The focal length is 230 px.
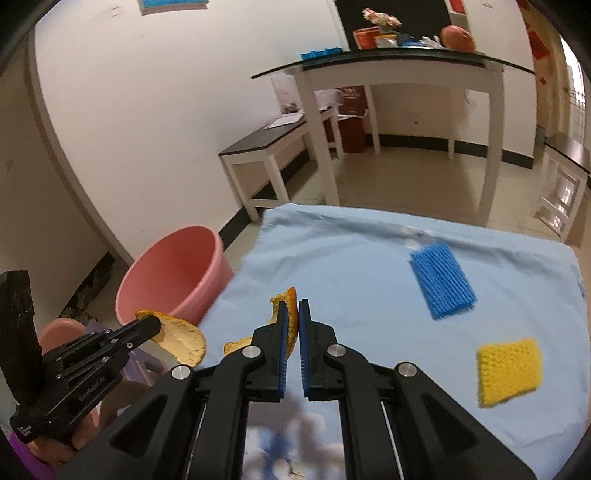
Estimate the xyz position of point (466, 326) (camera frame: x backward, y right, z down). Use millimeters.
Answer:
(-171, 173, 77)

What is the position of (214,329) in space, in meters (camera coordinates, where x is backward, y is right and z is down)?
(-0.249, -0.095, 0.095)

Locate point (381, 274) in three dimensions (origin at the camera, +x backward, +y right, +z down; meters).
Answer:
(-0.250, 0.102, 0.028)

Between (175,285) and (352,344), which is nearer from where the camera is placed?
(352,344)

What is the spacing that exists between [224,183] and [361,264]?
1023 mm

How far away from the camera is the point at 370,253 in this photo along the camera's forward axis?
0.28m

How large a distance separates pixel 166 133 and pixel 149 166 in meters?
0.17

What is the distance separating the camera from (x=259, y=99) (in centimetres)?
118.7

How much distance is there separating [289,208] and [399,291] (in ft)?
0.71

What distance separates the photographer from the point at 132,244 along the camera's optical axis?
73.9 centimetres

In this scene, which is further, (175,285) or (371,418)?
(175,285)

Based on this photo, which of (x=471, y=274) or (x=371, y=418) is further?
(x=471, y=274)

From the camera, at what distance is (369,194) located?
48.26 inches

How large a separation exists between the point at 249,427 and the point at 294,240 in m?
0.25

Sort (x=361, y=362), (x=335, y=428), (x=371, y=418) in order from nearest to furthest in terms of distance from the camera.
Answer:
(x=371, y=418) < (x=361, y=362) < (x=335, y=428)

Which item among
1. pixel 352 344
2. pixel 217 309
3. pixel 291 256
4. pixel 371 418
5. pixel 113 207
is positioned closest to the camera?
pixel 371 418

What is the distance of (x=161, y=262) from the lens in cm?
40.6

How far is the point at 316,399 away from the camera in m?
0.06

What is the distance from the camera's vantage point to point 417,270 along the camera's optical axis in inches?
9.14

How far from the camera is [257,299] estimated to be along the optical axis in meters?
0.27

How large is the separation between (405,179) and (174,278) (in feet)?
4.41

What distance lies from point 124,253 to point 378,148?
1.78 meters

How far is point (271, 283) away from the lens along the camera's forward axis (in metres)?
0.28
